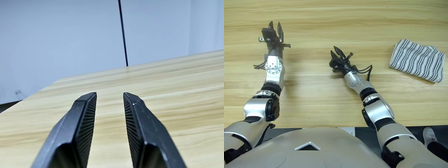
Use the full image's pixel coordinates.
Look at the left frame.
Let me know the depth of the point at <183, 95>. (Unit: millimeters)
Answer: Roughly 284 millimeters
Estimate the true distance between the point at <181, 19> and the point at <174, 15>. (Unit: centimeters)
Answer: Roughly 6.9 centimeters
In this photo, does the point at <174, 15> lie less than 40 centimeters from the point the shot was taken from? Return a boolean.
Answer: False
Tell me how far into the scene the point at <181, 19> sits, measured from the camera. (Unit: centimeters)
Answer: Roughly 86.9 centimeters
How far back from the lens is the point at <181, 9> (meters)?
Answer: Roughly 0.856 meters
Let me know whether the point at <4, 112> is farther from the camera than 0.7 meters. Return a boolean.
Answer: False
